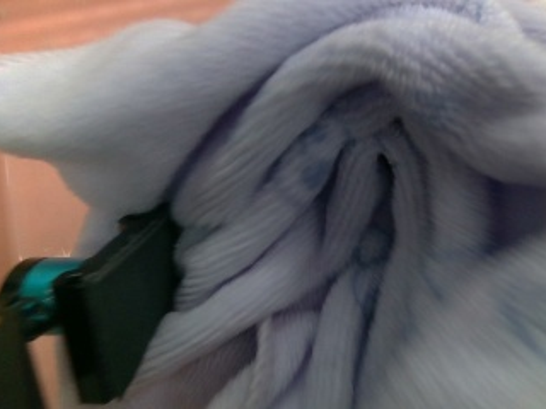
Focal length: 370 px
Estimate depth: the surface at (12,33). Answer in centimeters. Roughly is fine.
18 centimeters from the camera.

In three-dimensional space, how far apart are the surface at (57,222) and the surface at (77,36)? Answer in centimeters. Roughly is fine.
Roughly 9 centimeters in a straight line.

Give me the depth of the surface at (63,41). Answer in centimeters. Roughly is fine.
Somewhere near 18 centimeters.

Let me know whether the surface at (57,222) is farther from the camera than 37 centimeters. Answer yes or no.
no

